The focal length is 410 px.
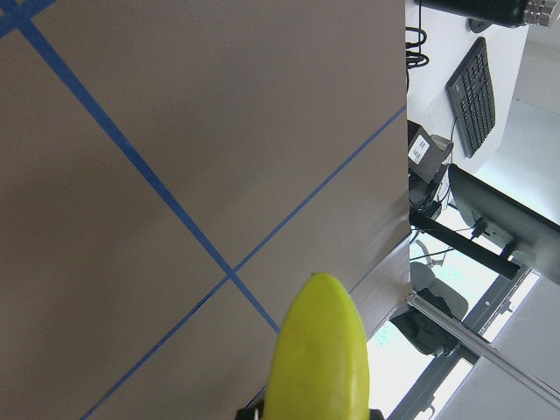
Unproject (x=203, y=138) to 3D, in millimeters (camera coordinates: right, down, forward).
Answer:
(-79, -76, 421)

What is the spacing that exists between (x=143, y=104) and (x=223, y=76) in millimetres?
87

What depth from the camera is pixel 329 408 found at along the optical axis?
0.141 metres

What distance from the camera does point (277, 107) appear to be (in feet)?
1.544

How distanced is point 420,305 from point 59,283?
1.102 meters

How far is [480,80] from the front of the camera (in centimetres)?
105.3

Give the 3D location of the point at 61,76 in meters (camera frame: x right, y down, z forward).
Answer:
(-0.162, -0.100, 0.301)

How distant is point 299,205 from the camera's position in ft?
1.990

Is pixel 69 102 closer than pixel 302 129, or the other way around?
pixel 69 102

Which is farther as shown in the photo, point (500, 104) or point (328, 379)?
point (500, 104)

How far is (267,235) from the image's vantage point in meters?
0.590

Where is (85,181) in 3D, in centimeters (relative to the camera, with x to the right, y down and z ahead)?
(-17.0, -2.6, 35.5)

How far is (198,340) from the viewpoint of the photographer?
604mm

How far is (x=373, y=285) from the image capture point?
3.322ft

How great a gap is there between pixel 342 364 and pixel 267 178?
1.285ft

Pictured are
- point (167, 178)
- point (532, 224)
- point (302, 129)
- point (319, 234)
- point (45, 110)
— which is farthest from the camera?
point (532, 224)

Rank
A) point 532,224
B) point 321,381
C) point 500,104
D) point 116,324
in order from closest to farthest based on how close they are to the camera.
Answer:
point 321,381 → point 116,324 → point 532,224 → point 500,104

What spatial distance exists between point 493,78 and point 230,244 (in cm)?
99.8

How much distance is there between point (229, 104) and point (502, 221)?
0.749 metres

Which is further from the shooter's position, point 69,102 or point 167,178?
point 167,178

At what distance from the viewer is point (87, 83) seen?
31.6 cm

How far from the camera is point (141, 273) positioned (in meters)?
0.456

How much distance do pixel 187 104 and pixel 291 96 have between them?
5.52 inches
